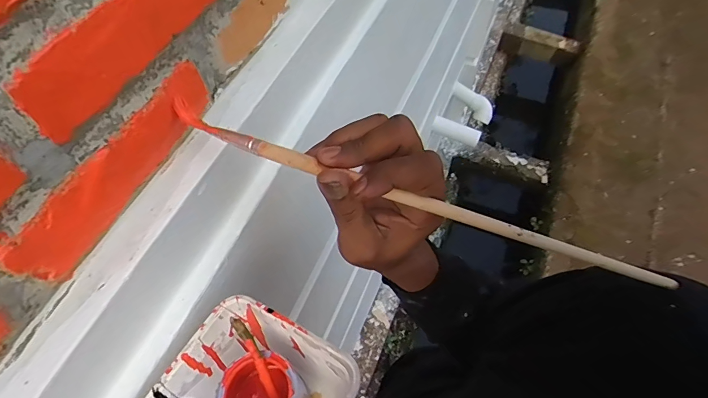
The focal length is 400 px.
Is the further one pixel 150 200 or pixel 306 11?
pixel 306 11

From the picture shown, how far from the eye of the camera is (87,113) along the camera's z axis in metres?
0.217

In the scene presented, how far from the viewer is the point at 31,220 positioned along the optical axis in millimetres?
207

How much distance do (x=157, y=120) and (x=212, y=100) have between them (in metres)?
0.063

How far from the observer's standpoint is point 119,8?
0.208 m

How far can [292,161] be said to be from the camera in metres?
0.253

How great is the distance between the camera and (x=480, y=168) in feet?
6.024

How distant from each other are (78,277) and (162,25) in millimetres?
163

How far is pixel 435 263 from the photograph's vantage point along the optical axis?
363 mm

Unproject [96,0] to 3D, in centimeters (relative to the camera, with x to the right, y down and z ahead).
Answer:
(-12.9, -10.0, 20.0)

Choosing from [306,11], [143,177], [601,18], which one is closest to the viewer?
[143,177]

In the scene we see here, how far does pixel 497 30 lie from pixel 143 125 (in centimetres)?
221.0

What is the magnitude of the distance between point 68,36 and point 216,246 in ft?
0.588

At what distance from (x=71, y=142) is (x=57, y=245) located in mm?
59

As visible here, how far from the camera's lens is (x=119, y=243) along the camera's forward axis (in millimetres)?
259

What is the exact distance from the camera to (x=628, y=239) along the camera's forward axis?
4.970 ft

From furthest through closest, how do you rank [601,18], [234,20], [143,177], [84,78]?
[601,18]
[234,20]
[143,177]
[84,78]

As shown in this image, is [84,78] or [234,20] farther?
[234,20]

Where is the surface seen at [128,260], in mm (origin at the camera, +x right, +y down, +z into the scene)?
(-144, 40, 254)

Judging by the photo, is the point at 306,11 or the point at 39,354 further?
the point at 306,11

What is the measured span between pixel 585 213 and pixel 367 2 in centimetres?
144.1

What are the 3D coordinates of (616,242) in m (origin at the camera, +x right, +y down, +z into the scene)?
(1.005, 0.165, 1.521)

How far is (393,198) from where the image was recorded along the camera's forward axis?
9.61 inches
